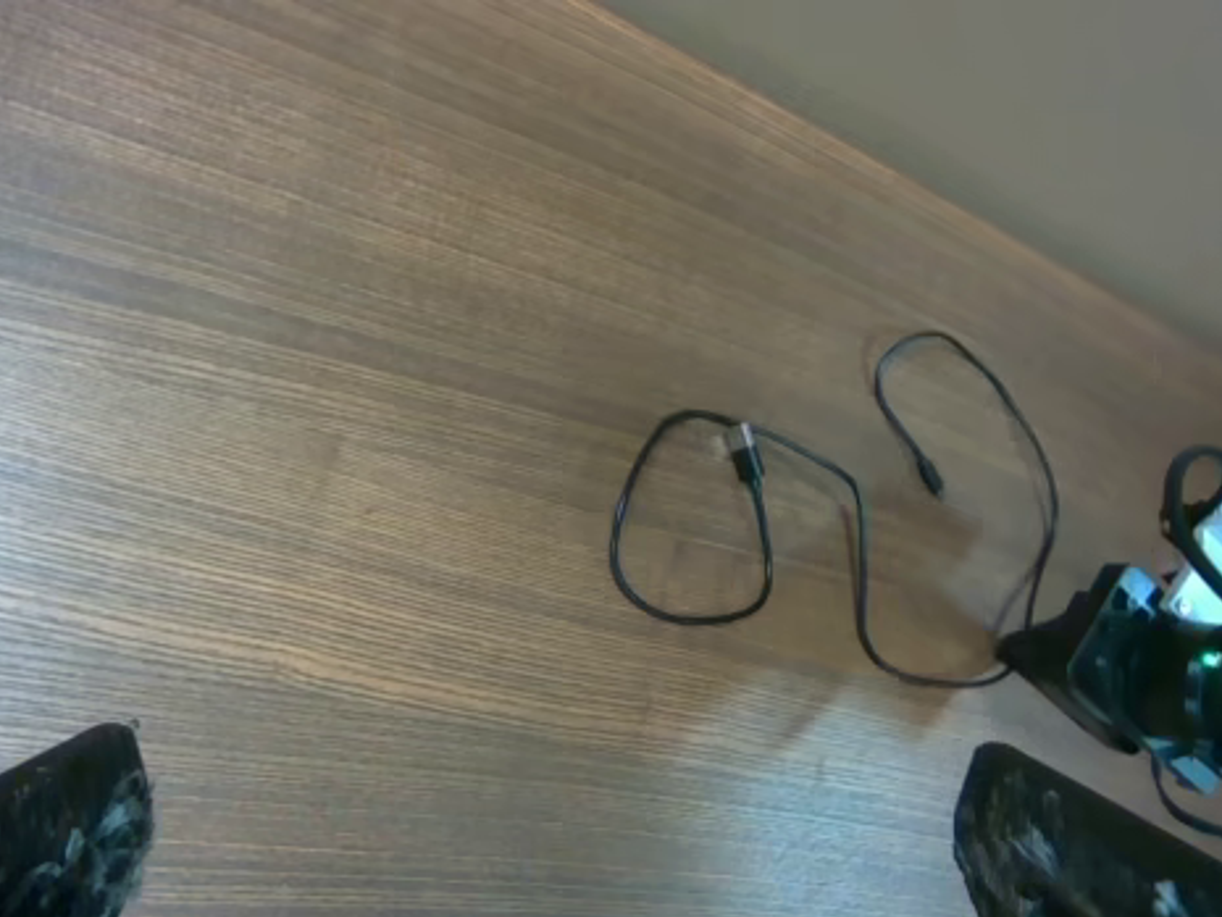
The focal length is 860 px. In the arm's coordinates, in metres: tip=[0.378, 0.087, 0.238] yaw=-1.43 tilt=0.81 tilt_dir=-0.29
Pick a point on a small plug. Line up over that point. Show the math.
Small plug: pixel (739, 437)
Where the gripper would land: (284, 722)
Error right in the picture ≈ 0.214 m
Error up in the picture ≈ 0.143 m
Picture right, in the arm's axes = (cos(yaw), sin(yaw)) = (cos(-1.43), sin(-1.43)) = (0.140, -0.990)
Picture up, in the arm's axes = (-sin(yaw), cos(yaw)) = (0.990, 0.140)
Move = error right × picture right + error up × picture up = 0.214 × (0.140, -0.990) + 0.143 × (0.990, 0.140) = (0.172, -0.192) m
Goal = tip + move = (0.378, 0.087) + (0.172, -0.192) = (0.550, -0.105) m
Length of the move = √(0.172² + (-0.192)²) = 0.258 m
Lined up before the move (within 0.02 m)? 0.258 ≥ 0.02, so no
